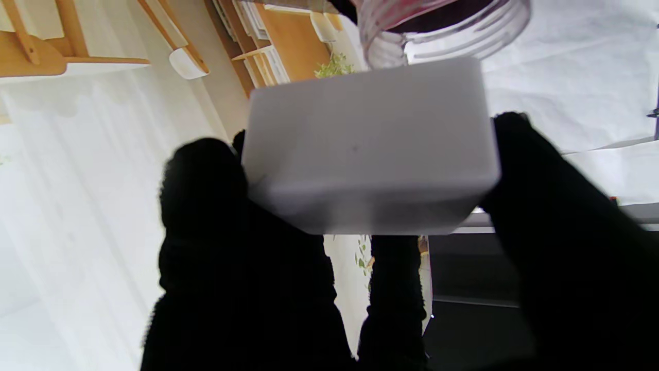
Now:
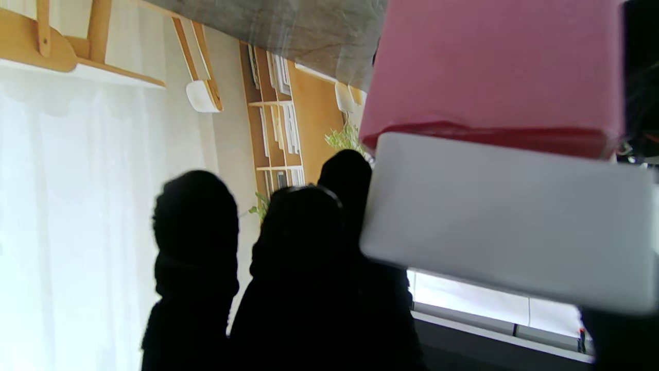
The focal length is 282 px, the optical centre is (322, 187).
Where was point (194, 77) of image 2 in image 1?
[173, 46]
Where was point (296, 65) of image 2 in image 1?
[265, 6]
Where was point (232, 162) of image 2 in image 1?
[234, 118]
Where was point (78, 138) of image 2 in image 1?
[95, 130]
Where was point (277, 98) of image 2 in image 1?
[256, 46]
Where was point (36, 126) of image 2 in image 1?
[57, 128]
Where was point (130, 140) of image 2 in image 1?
[138, 121]
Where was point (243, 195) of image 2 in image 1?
hidden
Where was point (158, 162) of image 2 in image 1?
[169, 135]
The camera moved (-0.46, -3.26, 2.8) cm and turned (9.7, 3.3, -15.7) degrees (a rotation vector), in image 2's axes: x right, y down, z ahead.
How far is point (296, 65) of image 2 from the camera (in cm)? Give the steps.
In image 1: (265, 6)
Lens distortion: small
Without the rotation = (265, 6) rotated by (-9.7, -3.3, 15.7) degrees = (295, 56)
Parallax in y = 56 - 65 = -9 px, too small to triangulate
Estimated depth ≈ 58.2 cm
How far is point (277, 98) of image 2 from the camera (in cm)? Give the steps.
In image 1: (256, 46)
Lens distortion: small
Without the rotation = (256, 46) rotated by (-9.7, -3.3, 15.7) degrees = (276, 86)
Parallax in y = 86 - 98 = -12 px
Pixels from centre = 86 - 187 = -101 px
Depth = (focal length × move down - pixels from centre × move ahead) / parallax = (282 × (-3.26) - (-101) × 2.8) / (-12) = (-919.32 - (-282.8)) / (-12) = -636.52 / (-12) = 53.0 cm
